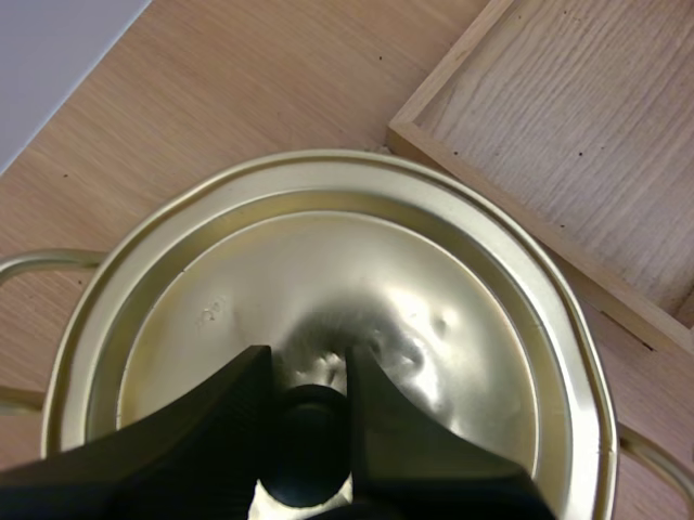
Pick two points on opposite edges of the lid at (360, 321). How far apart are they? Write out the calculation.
Physical size ≈ 15.5 cm
Edges: (87, 288), (594, 350)
Apparent size = √((594 - 87)² + (350 - 288)²) = 511 px
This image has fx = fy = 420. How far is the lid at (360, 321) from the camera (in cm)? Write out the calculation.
Depth = focal length × physical size / apparent size = 420 × 15.5 / 511 = 12.7 cm
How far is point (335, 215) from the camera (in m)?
0.131
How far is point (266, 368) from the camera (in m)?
0.121
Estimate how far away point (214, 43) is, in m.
0.217
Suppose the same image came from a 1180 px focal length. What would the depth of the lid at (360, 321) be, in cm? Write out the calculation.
Depth = focal length × physical size / apparent size = 1180 × 15.5 / 511 = 35.8 cm
